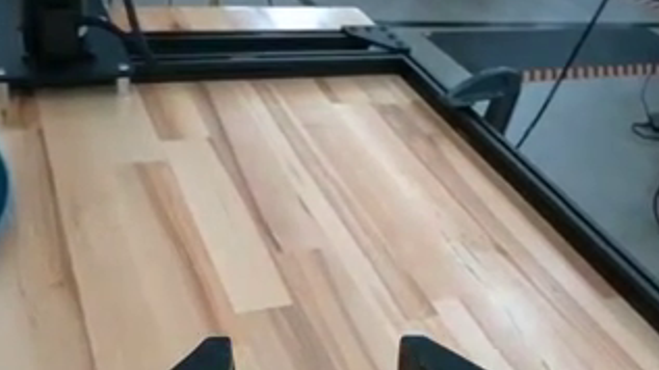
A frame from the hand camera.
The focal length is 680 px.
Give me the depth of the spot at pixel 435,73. 742 mm.
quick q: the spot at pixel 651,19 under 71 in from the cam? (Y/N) N.
